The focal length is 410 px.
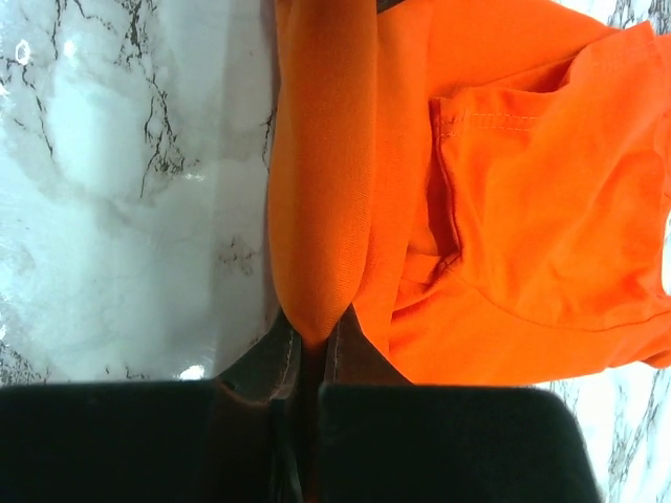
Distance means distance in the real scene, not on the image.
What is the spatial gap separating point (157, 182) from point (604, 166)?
8.69 inches

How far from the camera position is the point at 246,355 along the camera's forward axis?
0.093 m

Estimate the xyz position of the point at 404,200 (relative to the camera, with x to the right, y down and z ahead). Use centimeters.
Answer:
(2.4, -1.9, 15.0)

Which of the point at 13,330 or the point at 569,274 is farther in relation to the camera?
the point at 569,274

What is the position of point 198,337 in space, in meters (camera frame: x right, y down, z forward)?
(-0.053, 0.032, 0.154)

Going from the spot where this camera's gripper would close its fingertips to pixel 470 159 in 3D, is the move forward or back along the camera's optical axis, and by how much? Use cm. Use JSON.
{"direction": "forward", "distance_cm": 3.6}

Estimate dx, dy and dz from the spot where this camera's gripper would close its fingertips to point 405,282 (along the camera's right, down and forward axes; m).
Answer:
(0.035, -0.007, 0.028)

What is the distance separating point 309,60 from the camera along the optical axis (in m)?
0.112

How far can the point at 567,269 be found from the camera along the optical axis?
0.759 feet

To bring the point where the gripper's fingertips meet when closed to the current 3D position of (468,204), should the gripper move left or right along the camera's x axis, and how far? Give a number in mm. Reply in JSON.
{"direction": "right", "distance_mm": 63}

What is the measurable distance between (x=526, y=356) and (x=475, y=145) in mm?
118

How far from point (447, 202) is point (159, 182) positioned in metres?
0.116

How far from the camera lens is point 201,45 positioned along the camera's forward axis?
139 millimetres

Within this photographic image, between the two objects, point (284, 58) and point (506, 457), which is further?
point (284, 58)

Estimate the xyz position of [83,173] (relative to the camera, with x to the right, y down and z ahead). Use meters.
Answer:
(-0.081, -0.025, 0.129)

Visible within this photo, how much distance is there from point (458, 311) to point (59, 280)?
6.28 inches

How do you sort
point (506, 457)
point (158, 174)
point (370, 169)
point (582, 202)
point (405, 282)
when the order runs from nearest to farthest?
1. point (506, 457)
2. point (370, 169)
3. point (158, 174)
4. point (405, 282)
5. point (582, 202)

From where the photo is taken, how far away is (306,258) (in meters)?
0.111

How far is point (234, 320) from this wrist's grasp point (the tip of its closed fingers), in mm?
36

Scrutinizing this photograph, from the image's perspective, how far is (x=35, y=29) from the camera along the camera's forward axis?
0.118 metres

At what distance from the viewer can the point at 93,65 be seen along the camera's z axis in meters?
0.126

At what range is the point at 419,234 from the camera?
7.08 inches

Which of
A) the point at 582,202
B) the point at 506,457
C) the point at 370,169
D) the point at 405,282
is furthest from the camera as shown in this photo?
the point at 582,202

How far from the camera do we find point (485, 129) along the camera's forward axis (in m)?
0.185

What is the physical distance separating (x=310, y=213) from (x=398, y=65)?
6.9 centimetres

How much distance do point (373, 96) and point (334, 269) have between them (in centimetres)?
5.1

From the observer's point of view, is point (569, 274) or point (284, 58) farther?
point (569, 274)
